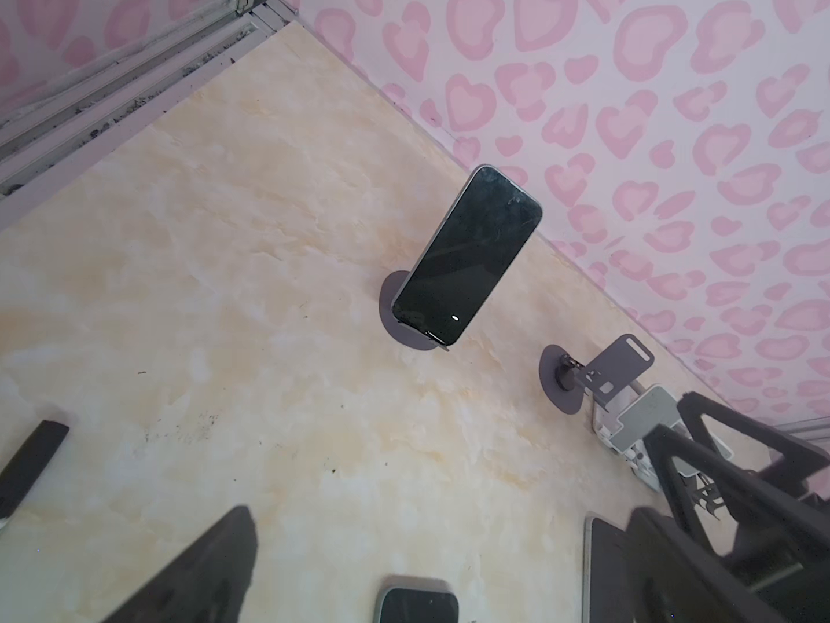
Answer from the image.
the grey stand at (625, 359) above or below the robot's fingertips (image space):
above
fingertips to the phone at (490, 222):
259mm
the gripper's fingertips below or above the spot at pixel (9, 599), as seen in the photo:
above
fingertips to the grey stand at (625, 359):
408mm
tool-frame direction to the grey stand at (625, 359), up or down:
down
